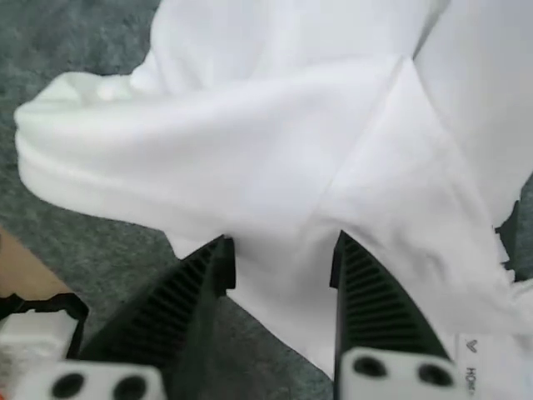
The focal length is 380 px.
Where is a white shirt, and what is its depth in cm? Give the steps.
Location: (275, 142)
Edge pixels: (44, 200), (516, 200)
Size in the image = 516 − 44 = 472 px
True size ≈ 18.4 cm
Distance from the camera = focal length × true size / size in the image = 380 × 18.4 / 472 = 14.8 cm
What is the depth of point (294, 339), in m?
0.19
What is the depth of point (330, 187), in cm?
14.2
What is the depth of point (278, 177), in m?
0.14
